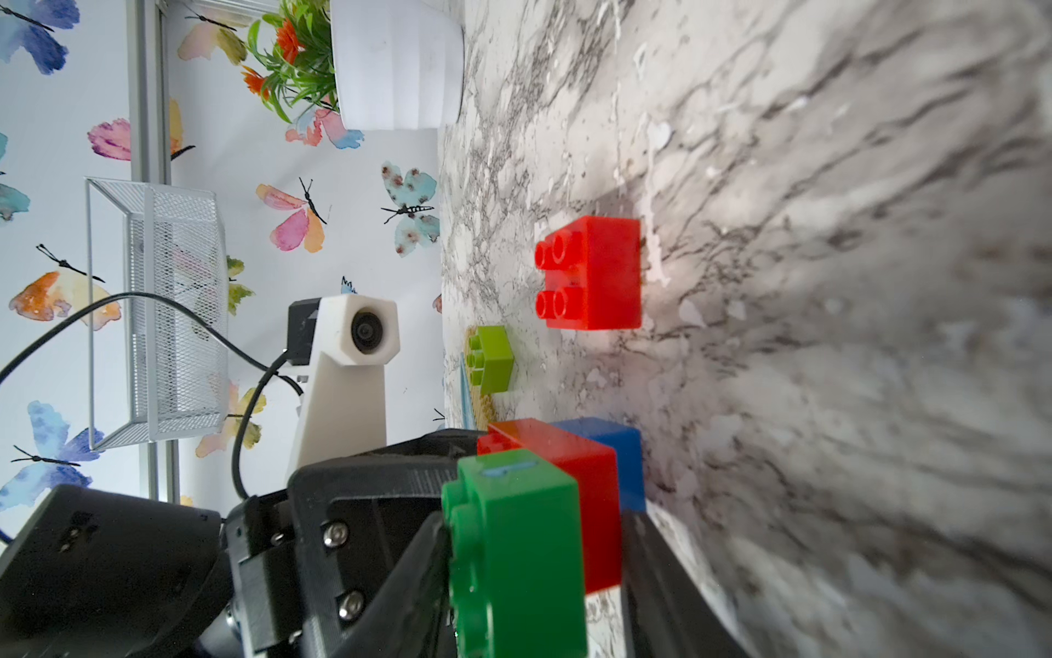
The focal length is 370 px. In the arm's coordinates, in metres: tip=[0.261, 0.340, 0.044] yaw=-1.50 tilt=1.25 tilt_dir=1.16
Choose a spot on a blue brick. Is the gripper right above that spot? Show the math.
Blue brick: at (630, 478)
Going straight down, the gripper lands at: (658, 511)
Gap right in the image ≈ -0.006 m
Gap up in the image ≈ 0.007 m
Image right, in the arm's axes = (cos(yaw), sin(yaw)) = (cos(-1.50), sin(-1.50)) = (0.071, -0.997)
Image up, in the arm's axes = (-sin(yaw), cos(yaw)) = (0.997, 0.071)
Move = gap right × image right + gap up × image up = -0.006 × (0.071, -0.997) + 0.007 × (0.997, 0.071) = (0.007, 0.006) m
Goal = tip + move = (0.261, 0.340) + (0.007, 0.006) = (0.268, 0.346) m
Distance to move = √(0.007² + 0.006²) = 0.009 m
Lined up (within 0.02 m)? 0.009 < 0.02, so yes
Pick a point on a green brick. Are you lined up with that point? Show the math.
Green brick: at (491, 359)
Going straight down, the gripper lands at: (658, 511)
Gap right in the image ≈ -0.140 m
Gap up in the image ≈ 0.029 m
Image right, in the arm's axes = (cos(yaw), sin(yaw)) = (cos(-1.50), sin(-1.50)) = (0.071, -0.997)
Image up, in the arm's axes = (-sin(yaw), cos(yaw)) = (0.997, 0.071)
Move = gap right × image right + gap up × image up = -0.140 × (0.071, -0.997) + 0.029 × (0.997, 0.071) = (0.019, 0.142) m
Goal = tip + move = (0.261, 0.340) + (0.019, 0.142) = (0.280, 0.482) m
Distance to move = √(0.019² + 0.142²) = 0.143 m
Lined up (within 0.02 m)? 0.143 ≥ 0.02, so no
